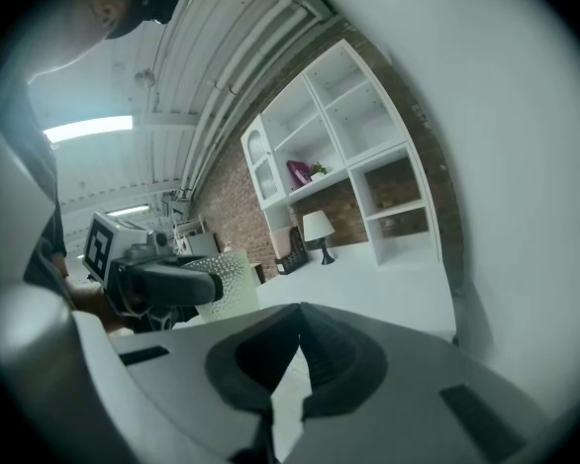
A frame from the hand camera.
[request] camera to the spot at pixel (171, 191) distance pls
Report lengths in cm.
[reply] 318.3 centimeters.
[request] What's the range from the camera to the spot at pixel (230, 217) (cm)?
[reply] 222.2 centimeters.
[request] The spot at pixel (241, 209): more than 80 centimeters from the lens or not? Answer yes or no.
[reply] Yes.
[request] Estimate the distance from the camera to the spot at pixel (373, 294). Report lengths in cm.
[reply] 47.2 centimeters.
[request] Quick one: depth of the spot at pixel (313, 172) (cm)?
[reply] 90.6 centimeters.
